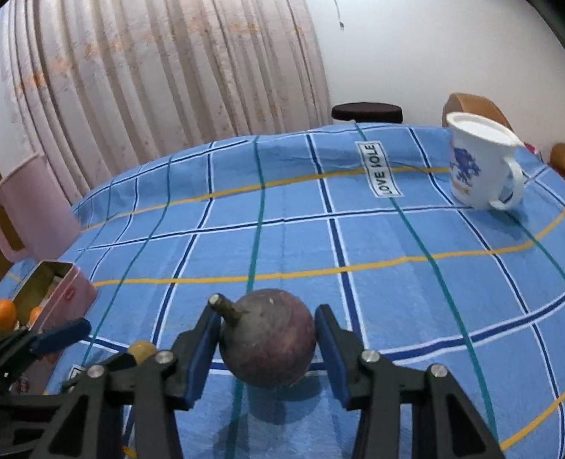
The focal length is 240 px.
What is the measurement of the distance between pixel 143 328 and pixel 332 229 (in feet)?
0.648

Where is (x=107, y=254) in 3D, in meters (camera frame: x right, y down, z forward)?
(-0.250, 0.030, 0.278)

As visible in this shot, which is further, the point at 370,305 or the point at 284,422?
the point at 370,305

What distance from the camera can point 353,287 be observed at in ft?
0.557

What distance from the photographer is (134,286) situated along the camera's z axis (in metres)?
0.211

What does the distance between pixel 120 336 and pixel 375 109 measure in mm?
2081

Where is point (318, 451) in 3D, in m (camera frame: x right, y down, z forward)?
(0.021, 0.111, 0.082)

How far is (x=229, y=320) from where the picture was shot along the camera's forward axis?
96 millimetres

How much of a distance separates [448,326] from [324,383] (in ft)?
0.300

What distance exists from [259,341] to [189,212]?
26.6cm

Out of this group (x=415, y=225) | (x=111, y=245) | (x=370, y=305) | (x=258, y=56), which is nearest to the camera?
(x=370, y=305)

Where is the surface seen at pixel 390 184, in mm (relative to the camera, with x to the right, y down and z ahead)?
(139, -59, 285)

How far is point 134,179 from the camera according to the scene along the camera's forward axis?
1.233ft

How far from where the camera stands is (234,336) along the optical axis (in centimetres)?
9.4

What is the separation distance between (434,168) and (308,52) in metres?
2.196

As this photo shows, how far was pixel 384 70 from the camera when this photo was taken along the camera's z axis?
5.862 feet

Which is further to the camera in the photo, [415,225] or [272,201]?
[272,201]

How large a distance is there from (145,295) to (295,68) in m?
2.124

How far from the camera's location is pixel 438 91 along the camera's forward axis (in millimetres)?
1614

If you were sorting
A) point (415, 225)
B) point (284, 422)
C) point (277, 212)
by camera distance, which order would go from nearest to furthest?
point (284, 422)
point (415, 225)
point (277, 212)

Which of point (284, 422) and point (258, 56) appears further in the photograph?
point (258, 56)

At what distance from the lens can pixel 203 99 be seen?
1.197 meters

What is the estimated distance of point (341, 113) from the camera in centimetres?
176.5
